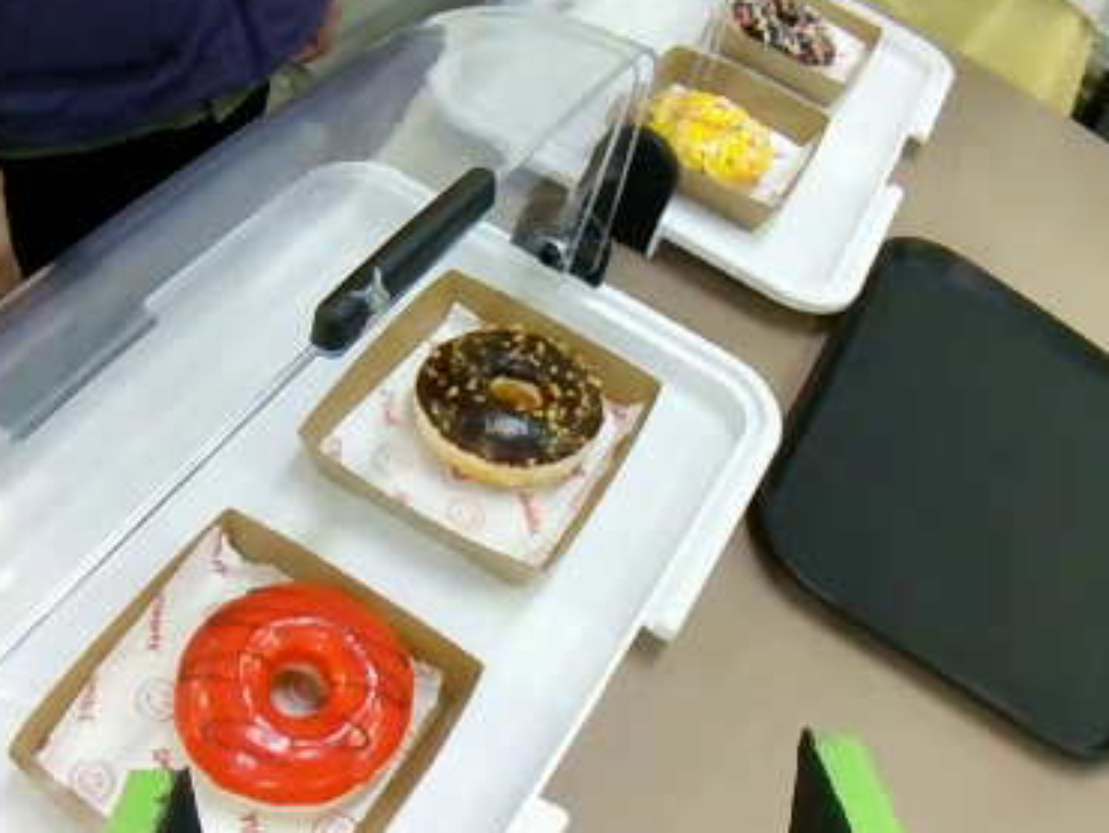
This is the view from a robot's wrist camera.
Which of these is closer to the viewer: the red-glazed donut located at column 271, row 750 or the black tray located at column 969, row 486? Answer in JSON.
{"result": "red-glazed donut"}
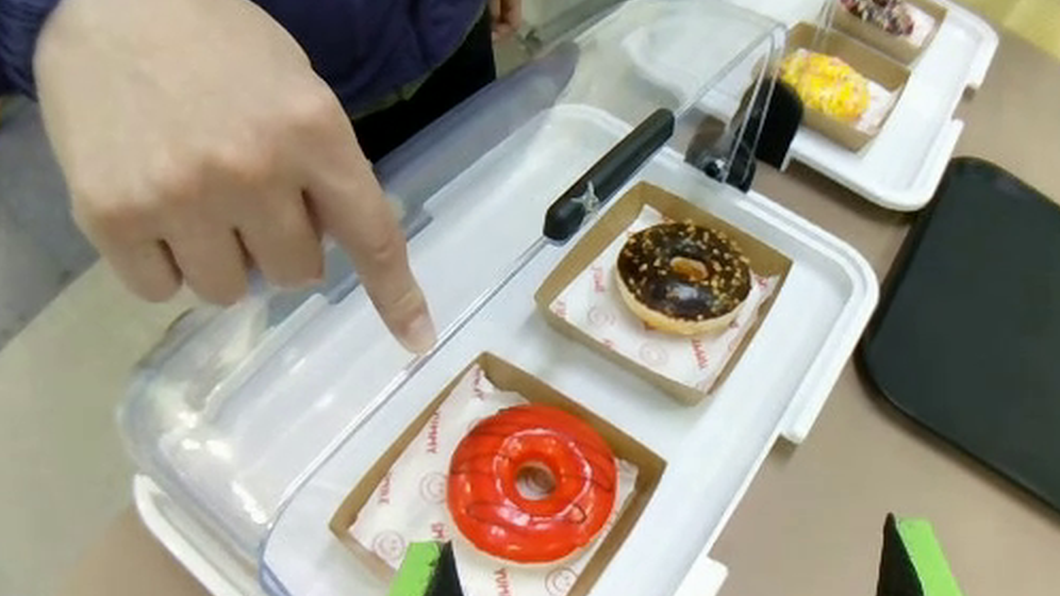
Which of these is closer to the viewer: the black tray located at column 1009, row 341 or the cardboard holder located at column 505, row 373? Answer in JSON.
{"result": "cardboard holder"}
